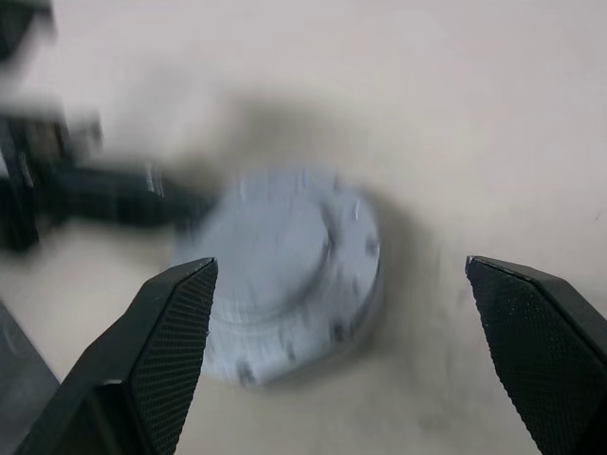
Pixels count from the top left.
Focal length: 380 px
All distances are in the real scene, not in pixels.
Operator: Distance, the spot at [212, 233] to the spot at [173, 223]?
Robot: 0.8 inches
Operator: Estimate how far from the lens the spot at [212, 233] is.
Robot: 6.4 inches
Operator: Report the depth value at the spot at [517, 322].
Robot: 3.1 inches
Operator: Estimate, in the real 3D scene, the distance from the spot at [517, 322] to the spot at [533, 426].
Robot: 0.8 inches
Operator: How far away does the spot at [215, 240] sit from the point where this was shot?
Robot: 6.3 inches
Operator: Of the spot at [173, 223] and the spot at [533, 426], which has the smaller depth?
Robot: the spot at [533, 426]
